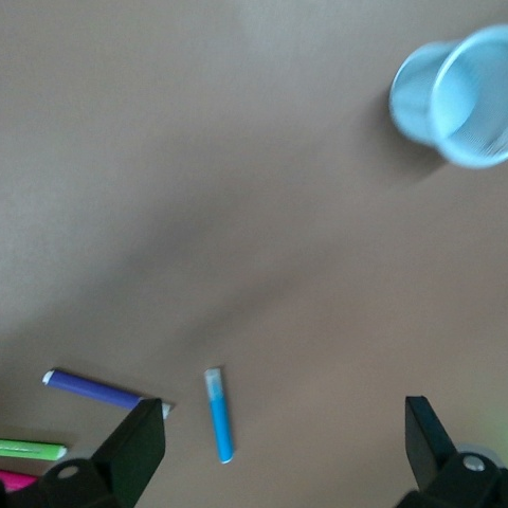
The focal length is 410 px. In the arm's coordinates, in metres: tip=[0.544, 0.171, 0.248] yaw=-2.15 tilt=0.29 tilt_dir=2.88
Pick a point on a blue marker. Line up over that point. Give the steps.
Blue marker: at (214, 376)
Going straight down, the gripper lands at: (273, 220)
Error right in the picture ≈ -0.072 m
Error up in the picture ≈ -0.176 m
Picture right, in the arm's axes = (cos(yaw), sin(yaw)) = (cos(-2.15), sin(-2.15)) = (-0.547, -0.837)
Picture up, in the arm's axes = (-sin(yaw), cos(yaw)) = (0.837, -0.547)
Move = error right × picture right + error up × picture up = -0.072 × (-0.547, -0.837) + (-0.176) × (0.837, -0.547) = (-0.108, 0.157) m
Goal = tip + move = (0.544, 0.171) + (-0.108, 0.157) = (0.436, 0.328) m
Distance to move = √((-0.108)² + 0.157²) = 0.191 m
Lined up before moving (within 0.02 m)? 0.191 ≥ 0.02, so no
